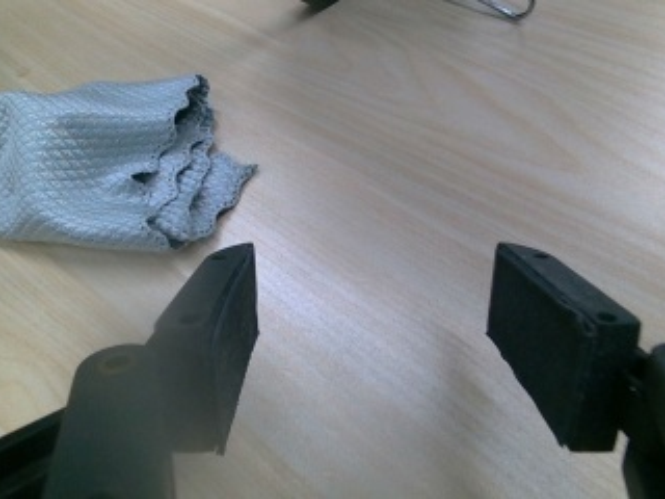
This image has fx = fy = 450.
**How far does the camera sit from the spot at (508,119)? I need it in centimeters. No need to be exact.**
17 centimeters

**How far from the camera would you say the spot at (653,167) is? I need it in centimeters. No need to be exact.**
15 centimeters

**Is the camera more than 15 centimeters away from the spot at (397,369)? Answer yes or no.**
No

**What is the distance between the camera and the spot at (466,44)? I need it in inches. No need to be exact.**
7 inches

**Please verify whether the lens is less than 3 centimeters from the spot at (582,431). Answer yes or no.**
No

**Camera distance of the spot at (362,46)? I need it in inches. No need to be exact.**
8 inches

